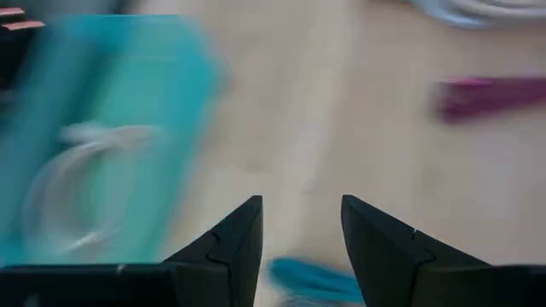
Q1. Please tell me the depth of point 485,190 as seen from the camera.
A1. 19.4 cm

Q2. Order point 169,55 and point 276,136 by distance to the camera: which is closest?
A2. point 276,136

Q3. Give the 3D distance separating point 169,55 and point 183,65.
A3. 2.8 cm

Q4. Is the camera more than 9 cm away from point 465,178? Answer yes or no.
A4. yes

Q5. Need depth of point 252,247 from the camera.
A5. 8.1 cm

